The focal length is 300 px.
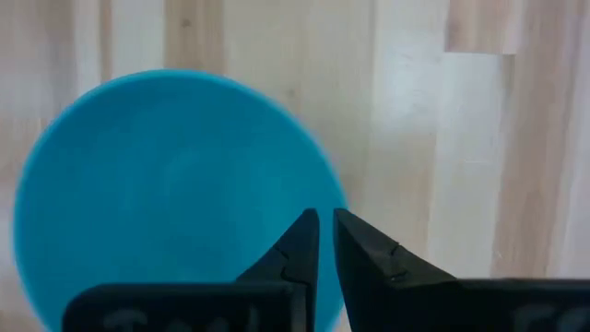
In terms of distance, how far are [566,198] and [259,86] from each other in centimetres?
20.9

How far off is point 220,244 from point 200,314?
15.4cm

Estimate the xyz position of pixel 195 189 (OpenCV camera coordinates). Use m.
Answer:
(-0.059, 0.013, 0.175)

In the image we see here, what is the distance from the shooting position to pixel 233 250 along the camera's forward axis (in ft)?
0.597

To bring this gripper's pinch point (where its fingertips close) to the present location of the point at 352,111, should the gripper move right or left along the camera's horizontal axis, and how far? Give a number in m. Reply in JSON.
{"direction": "right", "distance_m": 0.025}

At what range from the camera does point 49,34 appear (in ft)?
0.633

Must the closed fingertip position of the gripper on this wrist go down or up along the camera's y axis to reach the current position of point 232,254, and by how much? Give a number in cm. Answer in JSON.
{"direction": "down", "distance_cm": 3.5}

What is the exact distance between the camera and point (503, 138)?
7.36 inches

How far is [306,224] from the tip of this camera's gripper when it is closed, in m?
0.022

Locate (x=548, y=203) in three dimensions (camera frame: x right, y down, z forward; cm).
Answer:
(16.2, 2.3, 19.0)

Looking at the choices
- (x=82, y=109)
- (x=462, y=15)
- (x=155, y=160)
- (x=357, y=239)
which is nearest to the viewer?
(x=357, y=239)

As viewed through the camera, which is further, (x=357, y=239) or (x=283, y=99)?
(x=283, y=99)

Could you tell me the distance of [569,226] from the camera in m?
0.191

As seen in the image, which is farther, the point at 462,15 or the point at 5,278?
the point at 5,278

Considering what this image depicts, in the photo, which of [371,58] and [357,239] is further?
[371,58]

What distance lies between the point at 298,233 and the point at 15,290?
0.832 feet

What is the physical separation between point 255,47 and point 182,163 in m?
0.086

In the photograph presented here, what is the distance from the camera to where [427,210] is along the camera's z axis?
0.195 metres

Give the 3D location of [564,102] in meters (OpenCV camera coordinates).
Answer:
(0.166, -0.040, 0.183)

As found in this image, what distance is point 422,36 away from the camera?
183mm

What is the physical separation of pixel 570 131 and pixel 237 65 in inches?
8.38

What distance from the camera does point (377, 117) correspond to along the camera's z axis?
0.622 ft

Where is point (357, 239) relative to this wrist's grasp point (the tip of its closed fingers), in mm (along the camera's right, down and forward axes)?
(6, 1, -29)

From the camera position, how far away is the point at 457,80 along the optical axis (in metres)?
0.184

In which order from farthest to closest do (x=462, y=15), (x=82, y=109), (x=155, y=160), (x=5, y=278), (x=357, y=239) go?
(x=5, y=278) → (x=462, y=15) → (x=155, y=160) → (x=82, y=109) → (x=357, y=239)

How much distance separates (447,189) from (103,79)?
0.775 feet

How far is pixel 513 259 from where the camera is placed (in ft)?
0.641
